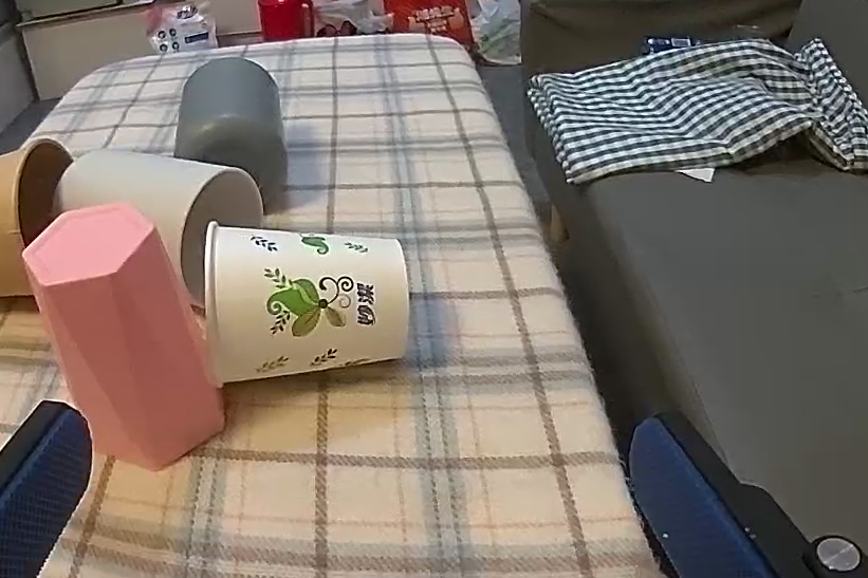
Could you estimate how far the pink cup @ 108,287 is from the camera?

20.4 cm

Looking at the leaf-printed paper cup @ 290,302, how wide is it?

5.6 cm

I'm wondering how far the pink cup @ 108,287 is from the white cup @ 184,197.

9.1 cm

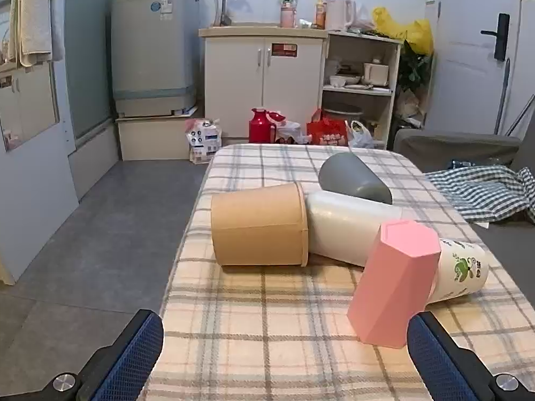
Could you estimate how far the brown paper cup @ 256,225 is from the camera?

29.4 cm

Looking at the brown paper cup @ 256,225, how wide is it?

8.7 cm

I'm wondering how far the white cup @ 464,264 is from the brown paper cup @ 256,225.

19.5 cm

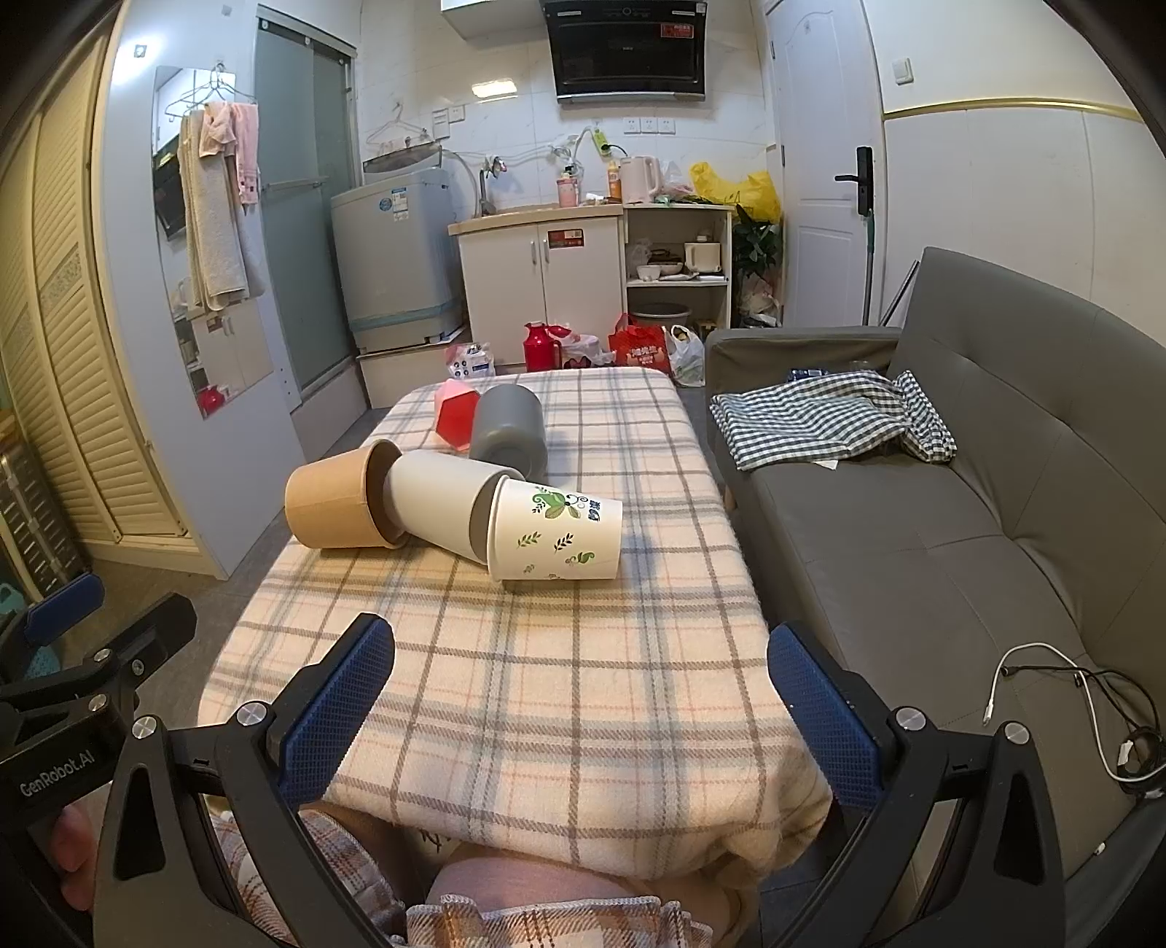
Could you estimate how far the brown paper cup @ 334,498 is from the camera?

29.6 cm

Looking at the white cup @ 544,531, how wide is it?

8.0 cm

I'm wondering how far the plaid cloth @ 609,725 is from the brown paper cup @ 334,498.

24.4 cm

